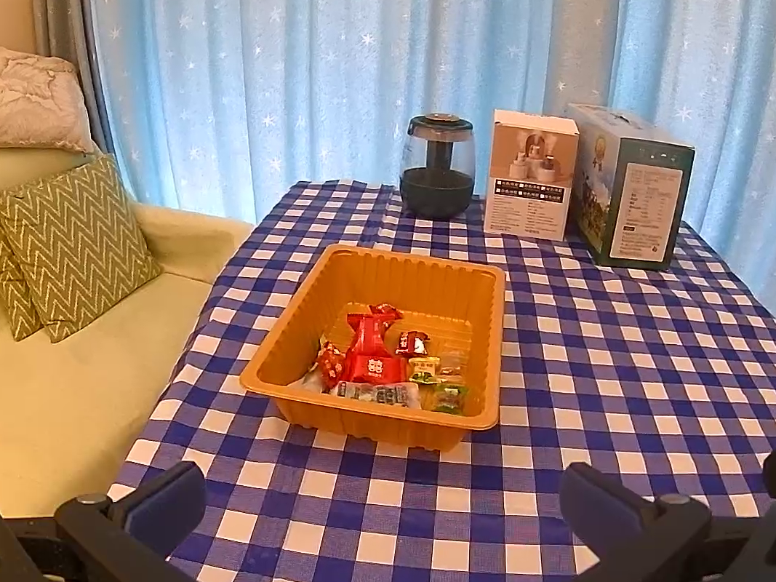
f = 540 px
Would the zigzag cushion near (76,240) get closer to the centre if the camera's view shifted right? Answer in JSON.
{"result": "no"}
Nudging the zigzag cushion near (76,240) so it sits further from the image's vertical centre line means moving it which way, left or right? Answer in JSON.
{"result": "left"}
After a quarter turn to the right, which edge would the green box near (630,188) be closer to, the top or bottom? Answer in JSON.
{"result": "bottom"}
